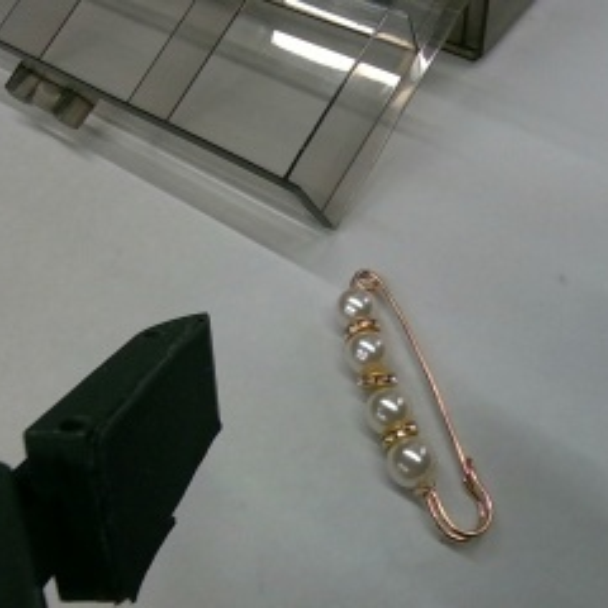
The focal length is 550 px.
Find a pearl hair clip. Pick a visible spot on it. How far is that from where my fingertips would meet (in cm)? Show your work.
Where the fingertips would meet: at (430, 335), depth: about 11.2 cm
Pearl hair clip: at (411, 462), depth: about 13.0 cm
Forward = object depth - fingertip depth = 13.0 - 11.2 = 1.8 cm
Right of the fingertips: about -0.3 cm
Down from the fingertips: about 3.1 cm
Straight-line distance = sqrt(forward^2 + right^2 + down^2) = sqrt(1.8^2 + (-0.3)^2 + 3.1^2) = 3.6 cm
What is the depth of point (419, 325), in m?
0.154
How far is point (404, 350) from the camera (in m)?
0.150
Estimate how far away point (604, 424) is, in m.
0.138
